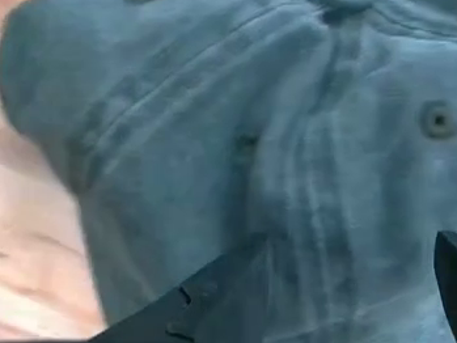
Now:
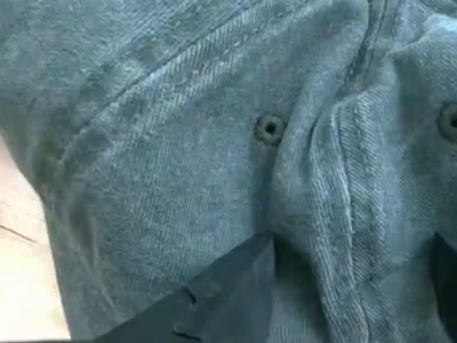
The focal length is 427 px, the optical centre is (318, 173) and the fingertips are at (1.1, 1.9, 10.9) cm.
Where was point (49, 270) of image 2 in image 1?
[88, 272]
